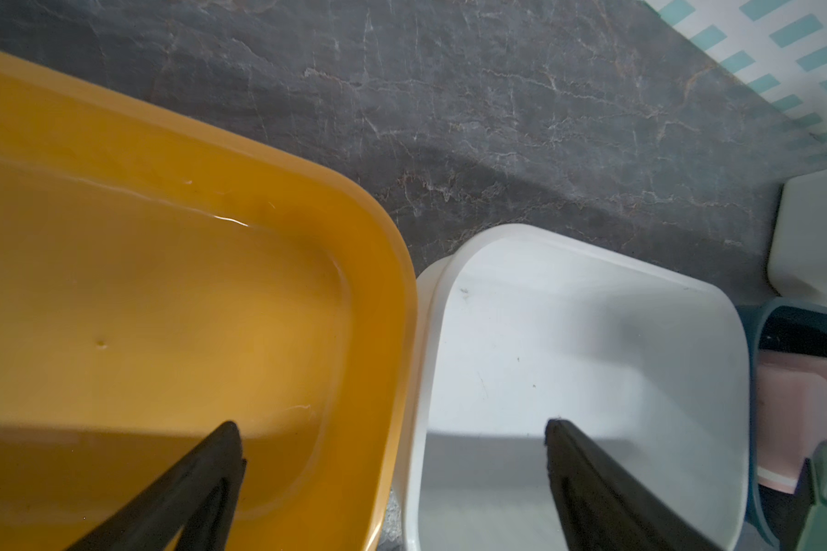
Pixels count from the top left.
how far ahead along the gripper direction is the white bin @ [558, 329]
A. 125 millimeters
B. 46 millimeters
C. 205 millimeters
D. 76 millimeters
A
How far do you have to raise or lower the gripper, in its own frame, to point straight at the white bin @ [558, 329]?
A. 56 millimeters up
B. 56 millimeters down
B
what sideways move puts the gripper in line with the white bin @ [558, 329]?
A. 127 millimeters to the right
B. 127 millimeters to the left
A
